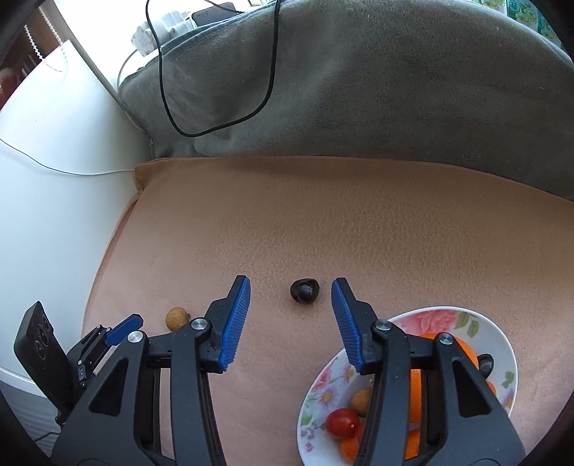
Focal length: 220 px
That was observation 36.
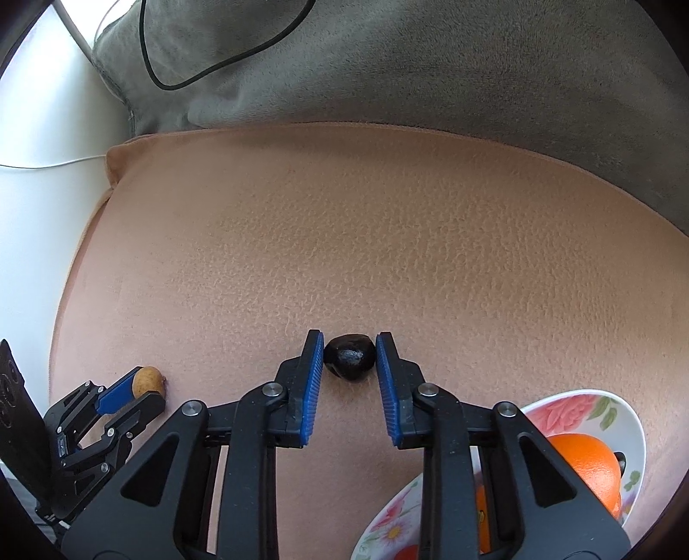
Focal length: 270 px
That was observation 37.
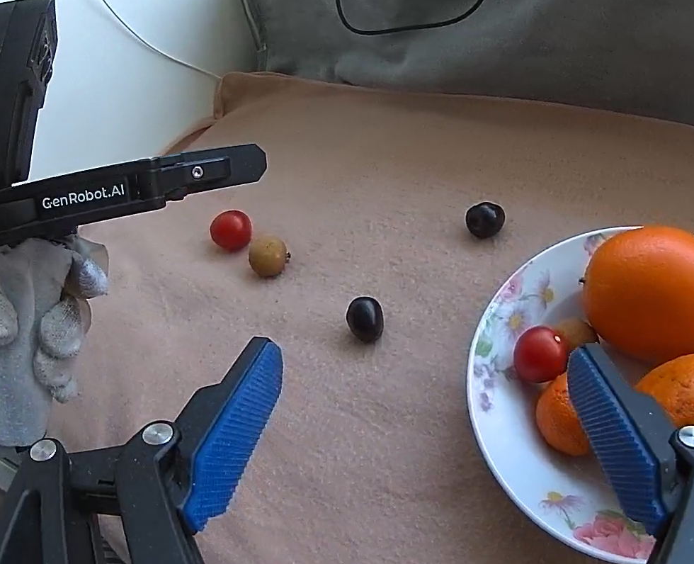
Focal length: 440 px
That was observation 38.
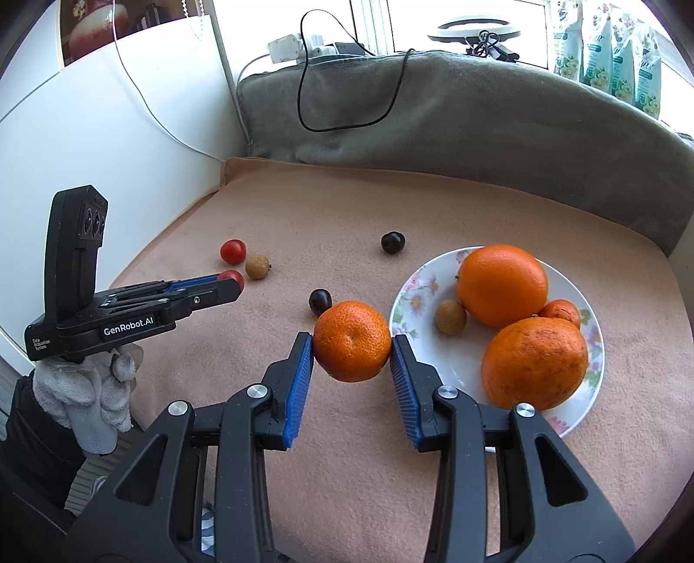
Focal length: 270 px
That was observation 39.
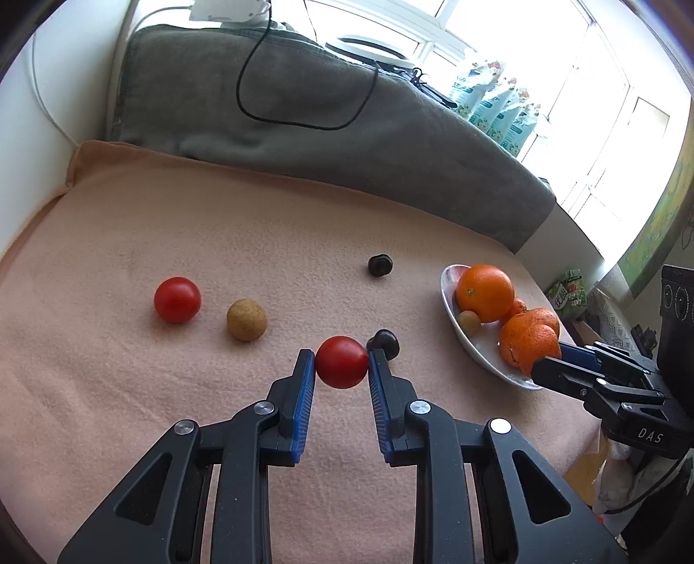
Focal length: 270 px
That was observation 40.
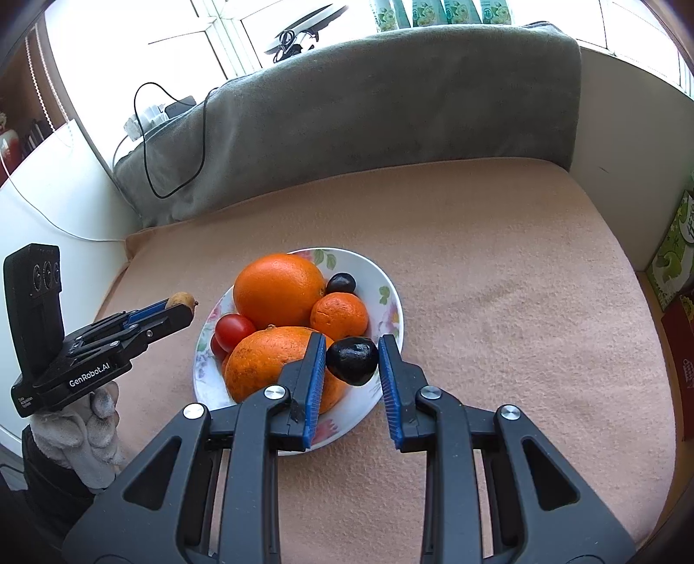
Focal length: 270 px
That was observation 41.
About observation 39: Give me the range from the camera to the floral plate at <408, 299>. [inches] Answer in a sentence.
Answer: The image puts the floral plate at <408, 299> at a depth of 8.1 in.
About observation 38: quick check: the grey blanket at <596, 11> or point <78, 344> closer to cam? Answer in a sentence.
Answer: Measured from the camera, the closer of the grey blanket at <596, 11> and point <78, 344> is point <78, 344>.
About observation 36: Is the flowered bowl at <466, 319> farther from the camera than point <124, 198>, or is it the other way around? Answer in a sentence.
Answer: Of the flowered bowl at <466, 319> and point <124, 198>, the camera is farther from point <124, 198>.
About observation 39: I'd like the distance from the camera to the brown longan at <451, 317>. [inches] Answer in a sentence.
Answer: The estimated depth of the brown longan at <451, 317> from the camera is 7.4 in.
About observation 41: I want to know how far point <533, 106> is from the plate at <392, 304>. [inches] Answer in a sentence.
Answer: The direct distance between point <533, 106> and the plate at <392, 304> works out to 11.4 in.
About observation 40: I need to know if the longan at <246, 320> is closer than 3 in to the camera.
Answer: Nope.
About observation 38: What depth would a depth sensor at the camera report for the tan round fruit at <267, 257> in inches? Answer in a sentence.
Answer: Looking through the camera, the tan round fruit at <267, 257> is about 11.8 in away.
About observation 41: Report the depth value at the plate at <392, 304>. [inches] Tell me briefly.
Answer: The depth at the plate at <392, 304> is 7.2 in.
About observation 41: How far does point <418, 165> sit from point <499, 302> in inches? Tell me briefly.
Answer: The Euclidean distance from point <499, 302> to point <418, 165> measures 8.5 in.
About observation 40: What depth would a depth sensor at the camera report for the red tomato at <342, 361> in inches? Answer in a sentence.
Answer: The red tomato at <342, 361> appears at a camera distance of 4.5 in.
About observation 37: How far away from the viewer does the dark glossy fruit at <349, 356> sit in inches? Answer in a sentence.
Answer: In camera coordinates, the dark glossy fruit at <349, 356> has a depth of 4.6 in.
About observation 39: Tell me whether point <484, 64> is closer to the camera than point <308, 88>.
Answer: Yep.
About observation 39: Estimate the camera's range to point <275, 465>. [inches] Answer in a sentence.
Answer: The estimated depth of point <275, 465> from the camera is 5.8 in.
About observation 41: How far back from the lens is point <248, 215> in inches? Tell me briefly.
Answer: The distance from the camera to point <248, 215> is 15.4 in.
